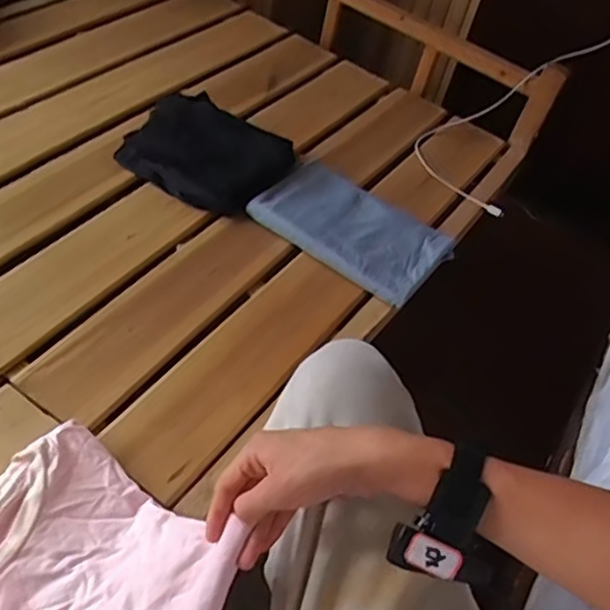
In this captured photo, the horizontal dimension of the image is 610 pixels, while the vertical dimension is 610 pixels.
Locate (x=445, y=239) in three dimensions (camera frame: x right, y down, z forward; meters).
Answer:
(0.224, -0.105, 1.033)

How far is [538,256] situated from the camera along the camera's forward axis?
1.910 metres

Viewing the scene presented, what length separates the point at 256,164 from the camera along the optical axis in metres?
1.104

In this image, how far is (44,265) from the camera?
0.944 metres

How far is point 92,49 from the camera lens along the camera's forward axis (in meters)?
1.423

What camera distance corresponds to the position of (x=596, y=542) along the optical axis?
0.434m

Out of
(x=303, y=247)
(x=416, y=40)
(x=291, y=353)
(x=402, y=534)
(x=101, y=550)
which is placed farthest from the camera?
(x=416, y=40)

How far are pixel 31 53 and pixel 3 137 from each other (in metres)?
0.417

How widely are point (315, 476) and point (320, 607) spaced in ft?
0.425

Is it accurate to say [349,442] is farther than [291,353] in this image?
No

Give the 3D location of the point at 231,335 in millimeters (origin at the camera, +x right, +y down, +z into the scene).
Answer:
(-98, 40, 863)

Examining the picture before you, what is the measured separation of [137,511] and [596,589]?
1.457 ft

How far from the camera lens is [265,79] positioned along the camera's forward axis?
1395mm

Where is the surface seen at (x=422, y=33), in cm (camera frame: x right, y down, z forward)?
(26.4, -60.8, 145.5)

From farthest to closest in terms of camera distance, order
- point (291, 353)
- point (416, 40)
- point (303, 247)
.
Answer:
point (416, 40) → point (303, 247) → point (291, 353)

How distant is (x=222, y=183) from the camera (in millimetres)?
1064

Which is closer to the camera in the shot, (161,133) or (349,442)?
(349,442)

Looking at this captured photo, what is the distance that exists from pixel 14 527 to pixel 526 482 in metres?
0.503

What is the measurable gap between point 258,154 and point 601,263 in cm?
113.2

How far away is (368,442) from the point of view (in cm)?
47.0

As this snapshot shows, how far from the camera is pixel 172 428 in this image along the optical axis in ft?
2.479

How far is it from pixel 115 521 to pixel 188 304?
0.321 meters

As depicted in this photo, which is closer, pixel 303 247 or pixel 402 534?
pixel 402 534
